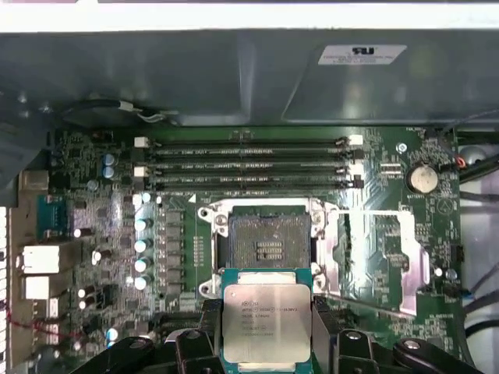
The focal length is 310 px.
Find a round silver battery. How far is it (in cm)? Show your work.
Location: (422, 178)
Opposite edges: (407, 179), (438, 179)
Apparent size = 438 - 407 = 31 px
Real size ≈ 2.3 cm
Distance = focal length × real size / apparent size = 310 × 2.3 / 31 = 23.0 cm
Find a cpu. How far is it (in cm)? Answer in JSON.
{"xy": [267, 321], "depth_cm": 14.9}
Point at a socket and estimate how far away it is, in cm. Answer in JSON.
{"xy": [265, 241], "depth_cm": 22.4}
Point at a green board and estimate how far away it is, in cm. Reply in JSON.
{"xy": [93, 156], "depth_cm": 22.6}
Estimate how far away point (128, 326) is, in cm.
22.2
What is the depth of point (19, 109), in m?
0.16
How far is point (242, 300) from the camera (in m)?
0.15
